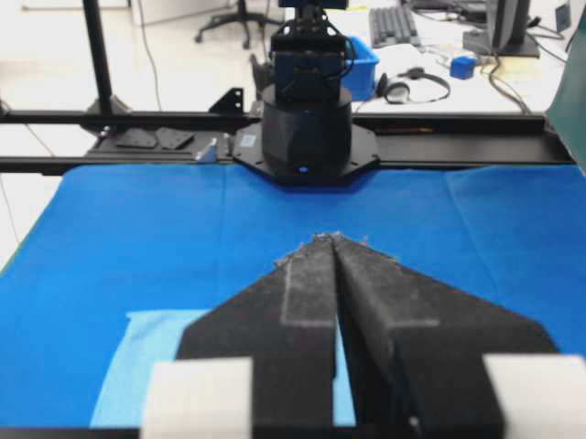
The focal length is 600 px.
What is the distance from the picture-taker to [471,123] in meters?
0.796

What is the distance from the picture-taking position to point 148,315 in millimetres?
501

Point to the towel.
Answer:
(146, 362)
